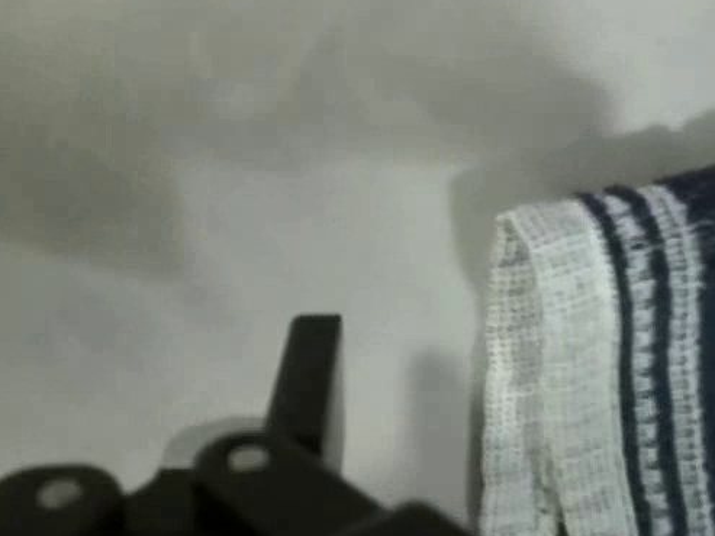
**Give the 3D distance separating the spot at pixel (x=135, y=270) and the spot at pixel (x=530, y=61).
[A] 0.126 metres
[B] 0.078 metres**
[B]

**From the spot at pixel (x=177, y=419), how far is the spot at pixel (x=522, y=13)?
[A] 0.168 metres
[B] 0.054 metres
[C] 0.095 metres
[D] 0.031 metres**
[C]

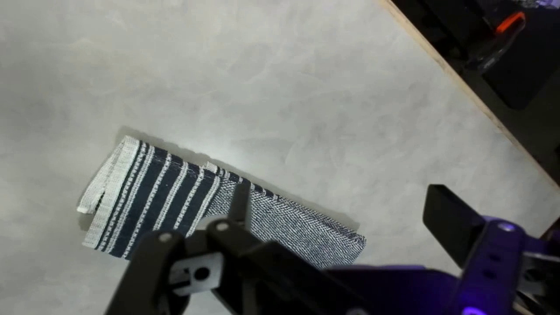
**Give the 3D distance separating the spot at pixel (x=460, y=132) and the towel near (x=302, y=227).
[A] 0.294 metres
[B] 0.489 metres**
[A]

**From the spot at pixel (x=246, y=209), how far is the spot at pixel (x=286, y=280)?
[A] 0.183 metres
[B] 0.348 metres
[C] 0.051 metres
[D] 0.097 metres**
[C]

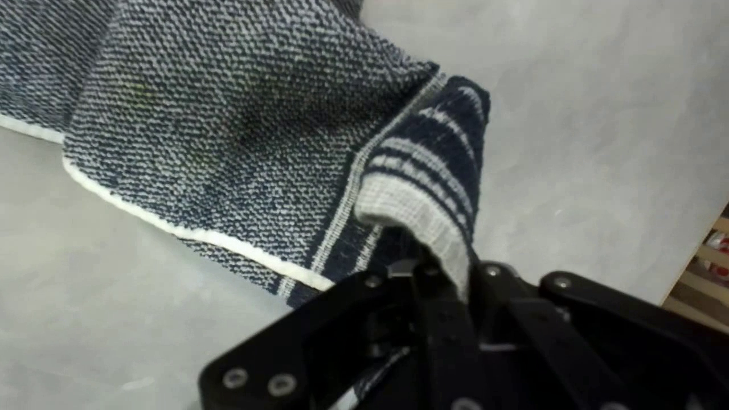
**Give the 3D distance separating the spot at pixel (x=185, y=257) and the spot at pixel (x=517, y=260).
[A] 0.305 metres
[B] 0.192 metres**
[A]

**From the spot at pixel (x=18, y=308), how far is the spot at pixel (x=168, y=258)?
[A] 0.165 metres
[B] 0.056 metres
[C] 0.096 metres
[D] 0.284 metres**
[C]

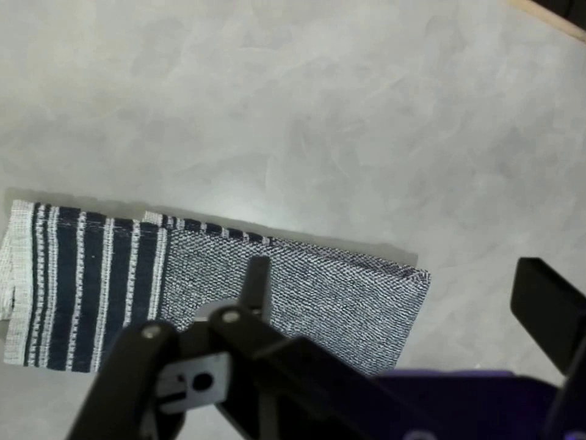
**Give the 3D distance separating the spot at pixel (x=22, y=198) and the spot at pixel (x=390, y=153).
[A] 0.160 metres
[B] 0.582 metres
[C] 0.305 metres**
[C]

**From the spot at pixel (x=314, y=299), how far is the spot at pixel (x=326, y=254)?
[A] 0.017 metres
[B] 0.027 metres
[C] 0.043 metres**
[C]

